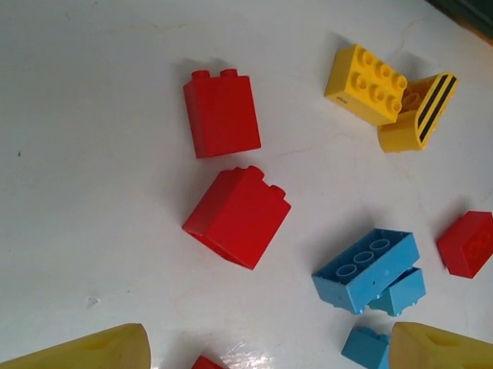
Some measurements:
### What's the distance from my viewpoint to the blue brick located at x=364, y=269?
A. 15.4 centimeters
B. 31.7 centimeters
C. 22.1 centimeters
C

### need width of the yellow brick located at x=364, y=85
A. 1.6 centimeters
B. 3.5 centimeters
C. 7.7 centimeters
B

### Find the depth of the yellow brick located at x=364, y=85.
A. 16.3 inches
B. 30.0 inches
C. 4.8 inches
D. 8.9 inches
D

